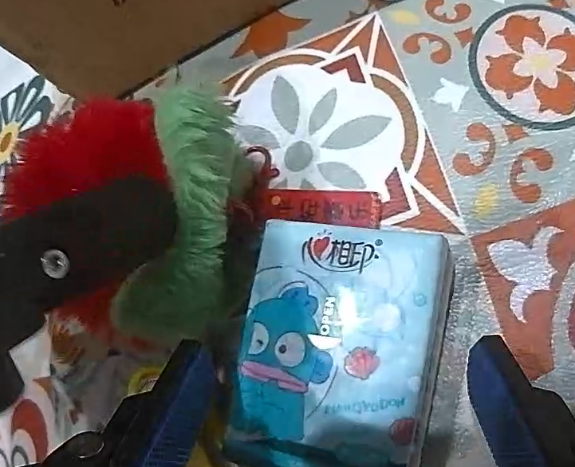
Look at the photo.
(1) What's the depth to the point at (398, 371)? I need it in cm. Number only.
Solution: 11.2
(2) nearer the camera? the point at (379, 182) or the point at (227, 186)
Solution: point at (227, 186)
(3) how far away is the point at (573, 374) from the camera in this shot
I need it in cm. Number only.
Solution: 11.6
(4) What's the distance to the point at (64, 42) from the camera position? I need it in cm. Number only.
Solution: 17.9
